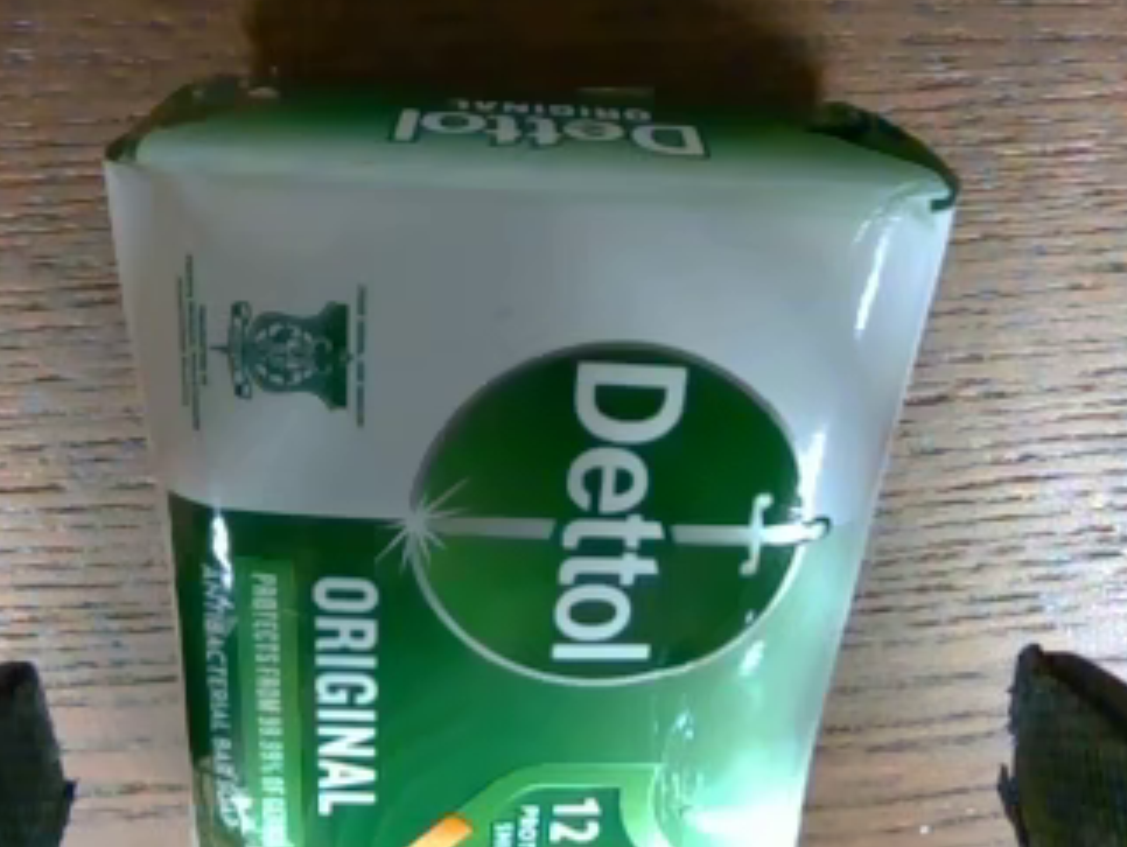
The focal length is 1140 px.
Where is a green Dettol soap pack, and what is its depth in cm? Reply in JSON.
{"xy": [523, 558], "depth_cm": 8.0}
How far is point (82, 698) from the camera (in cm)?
12.4
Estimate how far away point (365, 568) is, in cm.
8.0
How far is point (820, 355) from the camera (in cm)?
7.6
